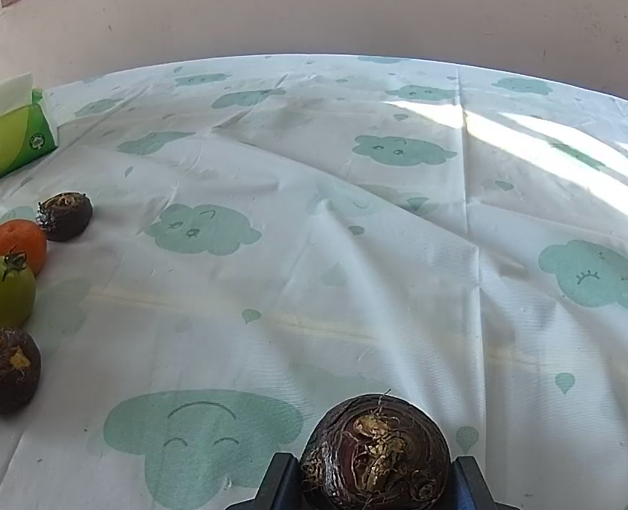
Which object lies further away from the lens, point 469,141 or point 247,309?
Point 469,141
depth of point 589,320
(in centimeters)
Around 15.4 centimetres
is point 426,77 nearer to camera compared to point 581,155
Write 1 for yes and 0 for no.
0
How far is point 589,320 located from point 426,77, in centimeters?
Around 33.7 centimetres
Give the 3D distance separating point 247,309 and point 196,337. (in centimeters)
Around 2.3 centimetres
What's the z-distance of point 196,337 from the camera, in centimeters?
Around 16.6 centimetres
